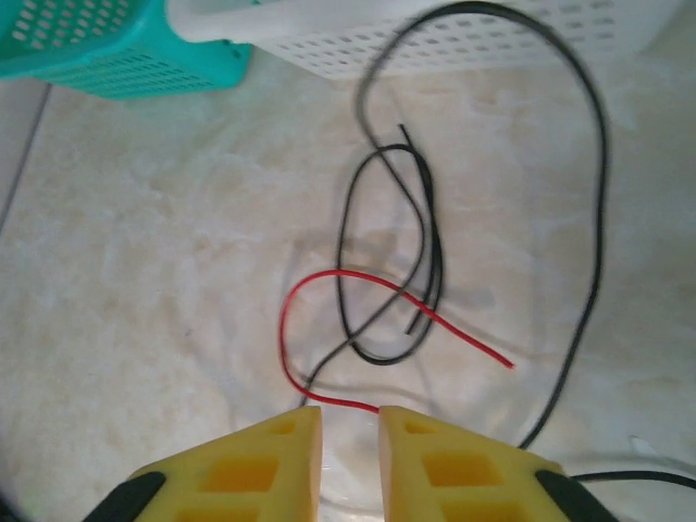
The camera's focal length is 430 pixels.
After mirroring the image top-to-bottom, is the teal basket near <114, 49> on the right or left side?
left
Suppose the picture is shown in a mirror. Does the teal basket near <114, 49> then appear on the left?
no
